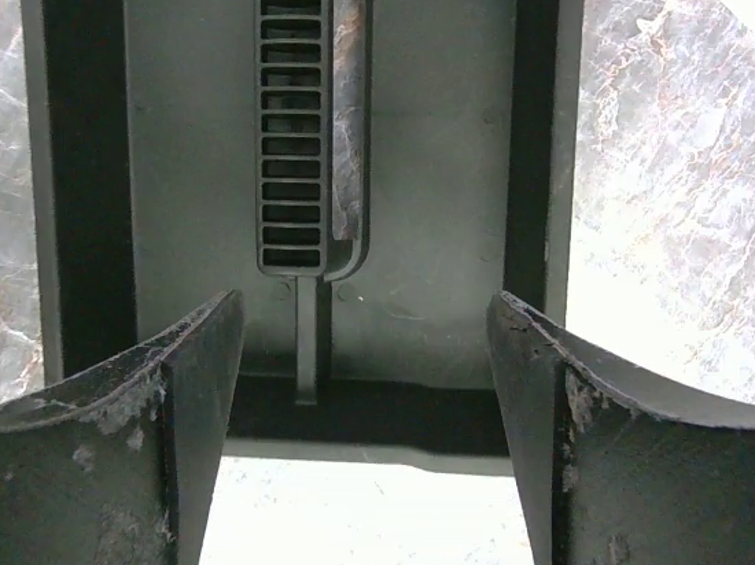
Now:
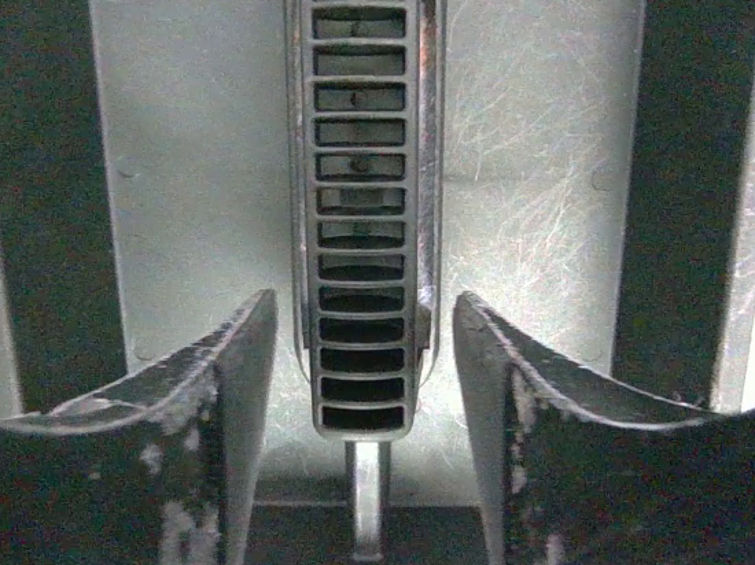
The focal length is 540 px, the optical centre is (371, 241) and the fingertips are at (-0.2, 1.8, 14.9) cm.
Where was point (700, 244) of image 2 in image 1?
[538, 168]
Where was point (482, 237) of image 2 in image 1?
[402, 160]
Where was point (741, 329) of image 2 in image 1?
[560, 231]
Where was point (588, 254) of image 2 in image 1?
[482, 173]
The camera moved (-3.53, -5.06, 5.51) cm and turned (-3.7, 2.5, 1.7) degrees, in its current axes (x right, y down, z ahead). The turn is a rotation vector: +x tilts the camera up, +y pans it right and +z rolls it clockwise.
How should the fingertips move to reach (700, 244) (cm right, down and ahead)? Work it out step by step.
Match in image 1: (538, 168)
Lens distortion: small
Without the rotation = (538, 168) rotated by (3.7, -2.5, -1.7) degrees = (511, 129)
Parallax in x = 511 - 700 = -189 px
Pixels from centre = 511 - 371 = 140 px
Depth = (focal length * move right - pixels from centre * move ahead) / parallax = (540 * (-3.53) - 140 * 5.51) / (-189) = (-1906.2 - 771.4) / (-189) = -2677.6 / (-189) = 14.2 cm
Right of the camera ~ 8.8 cm
Down from the camera ~ 0.1 cm
From the fingertips = (right, down, depth) - fingertips = (8.8, 0.1, 14.2) - (-0.2, 1.8, 14.9) = (9.0, -1.7, -0.7) cm
Between the fingers? no
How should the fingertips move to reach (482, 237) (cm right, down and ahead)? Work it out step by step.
Match in image 1: (402, 160)
Lens distortion: small
Without the rotation = (402, 160) rotated by (3.7, -2.5, -1.7) degrees = (376, 124)
Parallax in y = 124 - 237 = -113 px
Pixels from centre = 124 - 241 = -117 px
Depth = (focal length * move down - pixels from centre * move ahead) / parallax = (540 * (-5.06) - (-117) * 5.51) / (-113) = (-2732.4 - (-644.67)) / (-113) = -2087.73 / (-113) = 18.5 cm
Right of the camera = (x - centre x) * depth / focal length = (482 - 371) * 18.5 / 540 = 3.8 cm
Down from the camera = (y - centre y) * depth / focal length = (237 - 241) * 18.5 / 540 = -0.1 cm
From the fingertips = (right, down, depth) - fingertips = (3.8, -0.1, 18.5) - (-0.2, 1.8, 14.9) = (4.0, -1.9, 3.6) cm
Between the fingers? no
